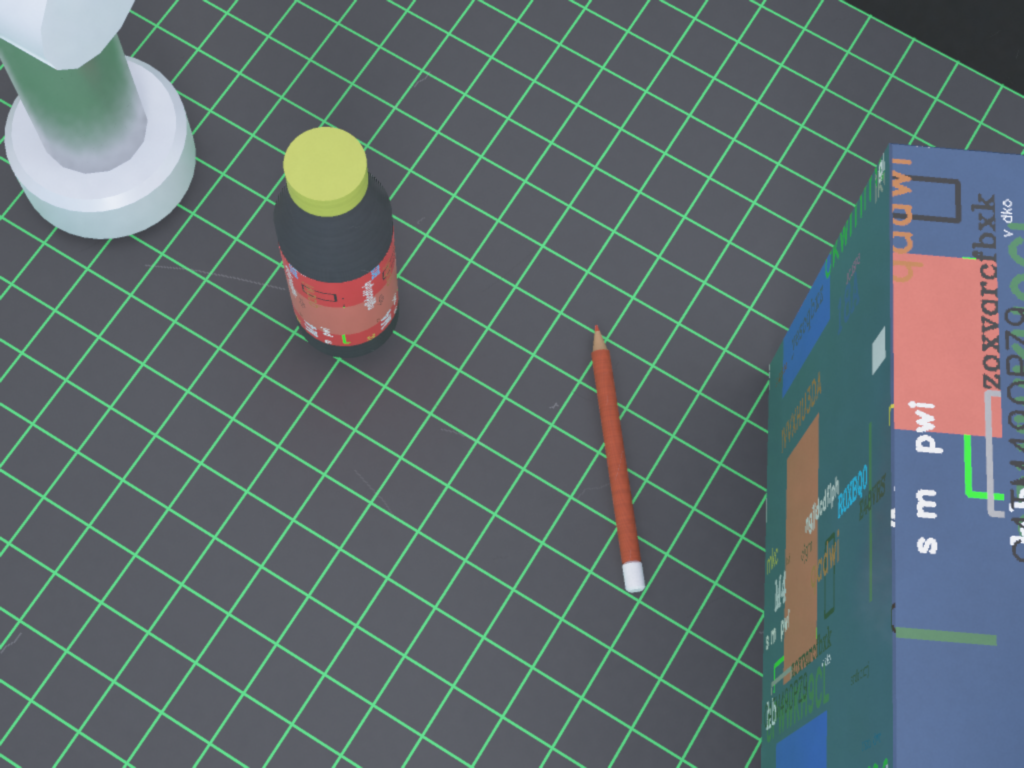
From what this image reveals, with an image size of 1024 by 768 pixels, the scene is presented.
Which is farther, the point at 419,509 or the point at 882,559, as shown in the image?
the point at 419,509

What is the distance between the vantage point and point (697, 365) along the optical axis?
70.8 centimetres

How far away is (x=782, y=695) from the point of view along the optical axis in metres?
0.62

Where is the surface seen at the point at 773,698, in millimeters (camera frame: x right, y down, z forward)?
(104, 124, 634)

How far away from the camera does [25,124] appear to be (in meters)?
0.70

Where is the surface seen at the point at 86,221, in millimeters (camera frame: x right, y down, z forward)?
(-185, -71, 697)

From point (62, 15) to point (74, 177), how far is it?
0.14m

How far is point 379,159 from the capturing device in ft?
2.42

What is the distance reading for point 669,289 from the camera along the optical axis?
2.362 feet

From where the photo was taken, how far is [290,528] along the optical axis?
0.68 metres

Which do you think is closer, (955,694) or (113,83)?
(955,694)

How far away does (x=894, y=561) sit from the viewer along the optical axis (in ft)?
1.54

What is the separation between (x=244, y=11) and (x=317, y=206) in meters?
0.22

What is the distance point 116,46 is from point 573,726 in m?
0.33

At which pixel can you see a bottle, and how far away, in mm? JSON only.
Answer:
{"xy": [337, 245], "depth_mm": 603}

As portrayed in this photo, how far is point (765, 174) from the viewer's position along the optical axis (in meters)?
0.74

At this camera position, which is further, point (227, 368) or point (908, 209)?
point (227, 368)

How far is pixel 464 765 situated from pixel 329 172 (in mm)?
244
